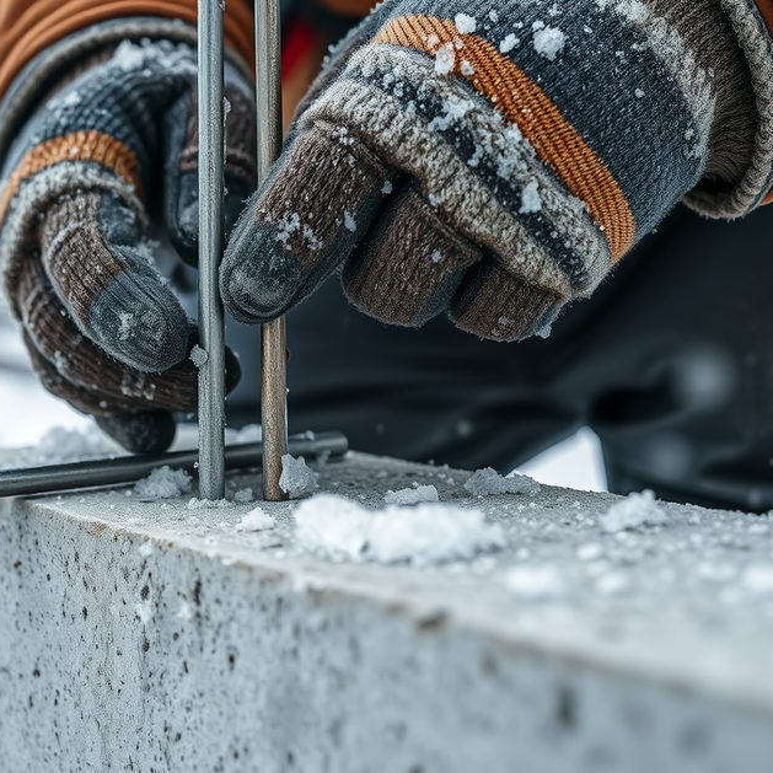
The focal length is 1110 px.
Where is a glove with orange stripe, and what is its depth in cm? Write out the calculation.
Location: (108, 227)
Edge pixels: (100, 425), (128, 21)
Size in pixels = √((128 - 100)² + (425 - 21)²) = 405 px
Actual size ≈ 16.7 cm
Depth = focal length · actual size / size in pixels = 1110 · 16.7 / 405 = 45.8 cm
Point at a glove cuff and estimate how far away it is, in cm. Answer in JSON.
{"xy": [58, 73], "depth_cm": 52.6}
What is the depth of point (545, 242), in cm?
37.4
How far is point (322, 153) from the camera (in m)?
0.37
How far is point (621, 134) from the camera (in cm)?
37.4
